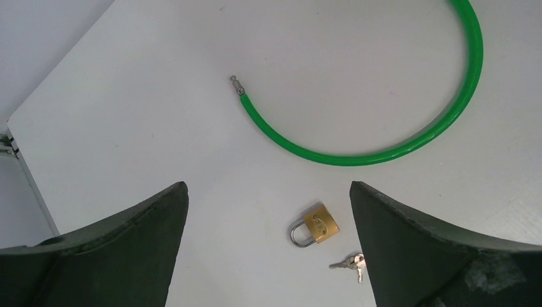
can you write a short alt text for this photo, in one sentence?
a green cable, a small brass padlock and some keys lie on a pale surface in front of a dark two-fingered gripper.
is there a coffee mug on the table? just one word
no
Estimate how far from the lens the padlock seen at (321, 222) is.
327 mm
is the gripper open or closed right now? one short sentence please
the gripper is open, with a wide gap between its two dark fingers.
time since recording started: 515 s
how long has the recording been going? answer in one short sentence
it's been going for 515 seconds.
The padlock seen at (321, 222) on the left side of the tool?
no
